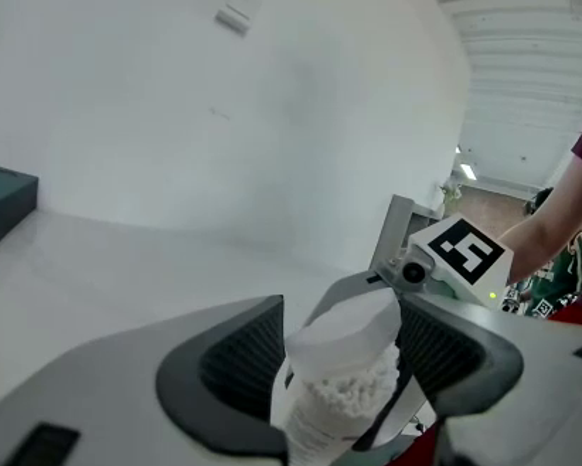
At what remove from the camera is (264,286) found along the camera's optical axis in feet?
1.465

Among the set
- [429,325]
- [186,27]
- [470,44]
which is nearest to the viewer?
[429,325]

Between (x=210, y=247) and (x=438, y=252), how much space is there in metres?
0.501

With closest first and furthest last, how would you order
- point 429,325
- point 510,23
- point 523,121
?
point 429,325, point 510,23, point 523,121

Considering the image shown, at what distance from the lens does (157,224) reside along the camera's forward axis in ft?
1.716

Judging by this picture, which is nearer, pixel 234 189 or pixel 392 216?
pixel 234 189

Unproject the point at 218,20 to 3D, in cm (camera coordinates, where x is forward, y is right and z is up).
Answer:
(37.8, -21.5, 50.3)

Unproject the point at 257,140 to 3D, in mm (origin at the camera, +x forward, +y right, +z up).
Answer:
(572, -103, 253)

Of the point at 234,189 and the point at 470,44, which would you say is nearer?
the point at 234,189

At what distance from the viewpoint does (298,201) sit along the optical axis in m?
0.729

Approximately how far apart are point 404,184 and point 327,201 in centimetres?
61.7

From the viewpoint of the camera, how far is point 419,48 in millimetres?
771

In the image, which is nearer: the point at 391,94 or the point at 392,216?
the point at 391,94

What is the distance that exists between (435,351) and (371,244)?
3.551ft

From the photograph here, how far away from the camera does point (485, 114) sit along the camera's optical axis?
1878 millimetres

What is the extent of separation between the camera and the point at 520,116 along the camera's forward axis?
1.492m

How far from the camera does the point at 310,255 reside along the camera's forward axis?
859 mm

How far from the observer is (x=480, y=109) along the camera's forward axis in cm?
184.5

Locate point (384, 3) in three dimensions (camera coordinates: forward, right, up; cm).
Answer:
(54.9, 35.5, 100.6)

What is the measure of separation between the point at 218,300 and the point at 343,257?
0.719 meters

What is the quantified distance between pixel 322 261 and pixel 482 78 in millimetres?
2579

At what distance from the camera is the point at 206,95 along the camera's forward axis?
45.6cm

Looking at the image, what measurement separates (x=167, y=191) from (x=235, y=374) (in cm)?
52.1
